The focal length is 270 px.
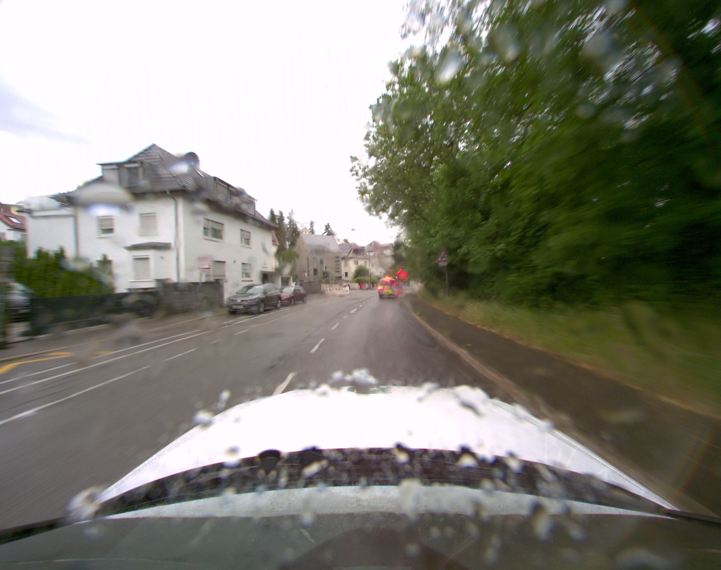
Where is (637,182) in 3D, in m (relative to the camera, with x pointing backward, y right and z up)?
(-4.42, 4.46, 1.63)

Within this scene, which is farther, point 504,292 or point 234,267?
point 234,267

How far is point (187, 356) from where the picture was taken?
19.6 feet

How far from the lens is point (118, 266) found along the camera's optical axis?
1760 cm

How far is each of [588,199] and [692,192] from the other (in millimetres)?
2083

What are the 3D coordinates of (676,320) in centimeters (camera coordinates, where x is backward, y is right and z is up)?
(-451, 521, -62)

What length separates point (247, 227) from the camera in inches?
966

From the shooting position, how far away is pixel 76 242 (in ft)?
58.6

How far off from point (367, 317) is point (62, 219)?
72.1 ft

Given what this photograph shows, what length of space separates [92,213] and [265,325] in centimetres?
1711

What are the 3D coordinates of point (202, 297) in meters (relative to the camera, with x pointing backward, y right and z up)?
(-15.85, -9.59, -0.82)

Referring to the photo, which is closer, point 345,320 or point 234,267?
point 345,320

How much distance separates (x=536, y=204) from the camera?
683cm

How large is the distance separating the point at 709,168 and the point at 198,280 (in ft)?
71.4

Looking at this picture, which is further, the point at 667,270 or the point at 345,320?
the point at 345,320

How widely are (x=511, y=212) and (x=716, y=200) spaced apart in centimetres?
534

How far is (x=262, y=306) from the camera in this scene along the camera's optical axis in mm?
14889

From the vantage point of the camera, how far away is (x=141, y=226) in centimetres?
1748

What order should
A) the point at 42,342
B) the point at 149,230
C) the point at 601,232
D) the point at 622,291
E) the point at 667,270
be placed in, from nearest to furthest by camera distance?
the point at 601,232 → the point at 667,270 → the point at 622,291 → the point at 42,342 → the point at 149,230

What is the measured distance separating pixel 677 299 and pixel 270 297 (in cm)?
1602

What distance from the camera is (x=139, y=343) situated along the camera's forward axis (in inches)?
297

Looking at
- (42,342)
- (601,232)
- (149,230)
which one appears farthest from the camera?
(149,230)

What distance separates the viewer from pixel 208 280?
757 inches
